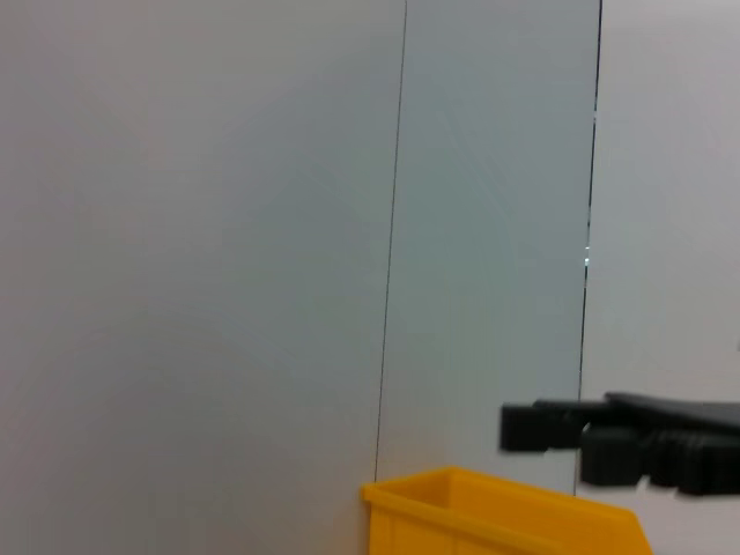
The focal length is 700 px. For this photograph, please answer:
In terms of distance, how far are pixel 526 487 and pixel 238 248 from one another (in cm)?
35.3

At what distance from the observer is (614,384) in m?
0.90

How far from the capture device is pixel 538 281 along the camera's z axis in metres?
0.84

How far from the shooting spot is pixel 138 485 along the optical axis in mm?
444

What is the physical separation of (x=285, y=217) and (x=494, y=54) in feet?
1.17

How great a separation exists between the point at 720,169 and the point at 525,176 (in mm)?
242

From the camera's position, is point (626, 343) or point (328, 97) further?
point (626, 343)

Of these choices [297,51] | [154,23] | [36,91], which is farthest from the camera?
[297,51]

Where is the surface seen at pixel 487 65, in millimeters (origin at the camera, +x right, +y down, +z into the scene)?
(132, -228, 748)

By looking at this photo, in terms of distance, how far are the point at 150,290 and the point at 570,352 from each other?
2.018 ft

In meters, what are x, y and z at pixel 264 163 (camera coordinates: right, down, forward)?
(-0.072, -0.086, 0.517)

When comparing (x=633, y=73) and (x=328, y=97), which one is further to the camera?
(x=633, y=73)

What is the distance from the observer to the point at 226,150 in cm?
49.1

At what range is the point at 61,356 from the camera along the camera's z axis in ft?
1.33

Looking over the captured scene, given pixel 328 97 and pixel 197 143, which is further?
pixel 328 97

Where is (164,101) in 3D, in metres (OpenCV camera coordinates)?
(-0.126, -0.116, 0.455)

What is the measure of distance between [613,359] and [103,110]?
2.322ft

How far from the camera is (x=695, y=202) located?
86.1 cm

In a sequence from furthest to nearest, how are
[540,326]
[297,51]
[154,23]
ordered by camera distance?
[540,326], [297,51], [154,23]

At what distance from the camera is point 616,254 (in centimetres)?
91.3

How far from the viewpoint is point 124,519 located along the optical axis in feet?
1.43

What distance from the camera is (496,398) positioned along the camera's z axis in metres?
0.77

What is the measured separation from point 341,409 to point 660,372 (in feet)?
1.57
